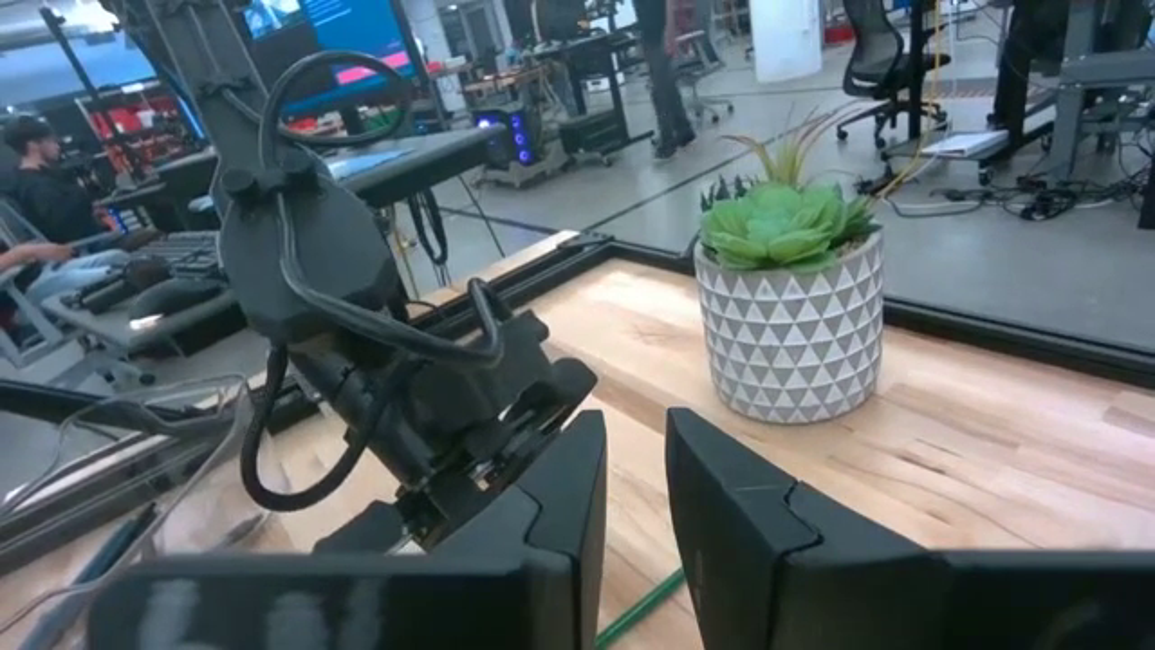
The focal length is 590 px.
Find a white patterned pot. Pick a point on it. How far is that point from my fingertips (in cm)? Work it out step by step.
Where the fingertips would meet: at (637, 426), depth ≈ 10.9 cm
White patterned pot: at (791, 324), depth ≈ 39.5 cm
Forward = object depth − fingertip depth = 39.5 − 10.9 = 28.6 cm
Right of the fingertips ≈ 13.2 cm
Down from the fingertips ≈ -2.0 cm
Distance = √(forward² + right² + down²) = √(28.6² + 13.2² + (-2.0)²) = 31.6 cm
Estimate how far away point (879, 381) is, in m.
0.461
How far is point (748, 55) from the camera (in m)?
5.685
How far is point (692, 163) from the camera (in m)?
4.462
